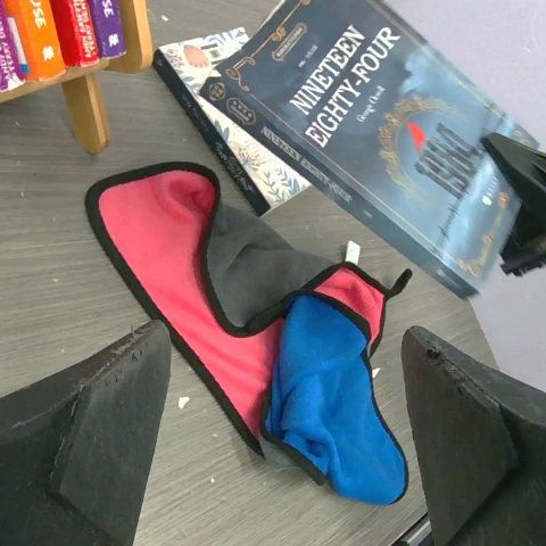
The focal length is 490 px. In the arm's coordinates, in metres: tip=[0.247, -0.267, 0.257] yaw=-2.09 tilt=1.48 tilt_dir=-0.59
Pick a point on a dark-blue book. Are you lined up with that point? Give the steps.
Dark-blue book: at (337, 85)
Spot straight below the gripper: (40, 468)
Offset right in the image ≈ 0.062 m
Offset up in the image ≈ 0.207 m
Image right, in the arm's axes = (cos(yaw), sin(yaw)) = (cos(-2.09), sin(-2.09)) = (-0.496, -0.868)
Image up, in the arm's axes = (-sin(yaw), cos(yaw)) = (0.868, -0.496)
Move = offset right × image right + offset up × image up = 0.062 × (-0.496, -0.868) + 0.207 × (0.868, -0.496) = (0.149, -0.156) m
New position = tip + move = (0.247, -0.267) + (0.149, -0.156) = (0.396, -0.423) m
Length of the move = √(0.149² + (-0.156)²) = 0.216 m
Lined up (within 0.02 m)? 0.216 ≥ 0.02, so no
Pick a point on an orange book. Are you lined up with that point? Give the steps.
Orange book: at (39, 50)
Spot straight below the gripper: (40, 468)
Offset right in the image ≈ -0.093 m
Offset up in the image ≈ 0.184 m
Image right, in the arm's axes = (cos(yaw), sin(yaw)) = (cos(-2.09), sin(-2.09)) = (-0.496, -0.868)
Image up, in the arm's axes = (-sin(yaw), cos(yaw)) = (0.868, -0.496)
Move = offset right × image right + offset up × image up = -0.093 × (-0.496, -0.868) + 0.184 × (0.868, -0.496) = (0.206, -0.011) m
New position = tip + move = (0.247, -0.267) + (0.206, -0.011) = (0.453, -0.278) m
Length of the move = √(0.206² + (-0.011)²) = 0.206 m
Lined up (within 0.02 m)? 0.206 ≥ 0.02, so no
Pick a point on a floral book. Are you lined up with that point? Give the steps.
Floral book: at (266, 179)
Spot straight below the gripper: (40, 468)
Offset right in the image ≈ 0.133 m
Offset up in the image ≈ 0.301 m
Image right, in the arm's axes = (cos(yaw), sin(yaw)) = (cos(-2.09), sin(-2.09)) = (-0.496, -0.868)
Image up, in the arm's axes = (-sin(yaw), cos(yaw)) = (0.868, -0.496)
Move = offset right × image right + offset up × image up = 0.133 × (-0.496, -0.868) + 0.301 × (0.868, -0.496) = (0.195, -0.265) m
New position = tip + move = (0.247, -0.267) + (0.195, -0.265) = (0.442, -0.532) m
Length of the move = √(0.195² + (-0.265)²) = 0.329 m
Lined up (within 0.02 m)? 0.329 ≥ 0.02, so no
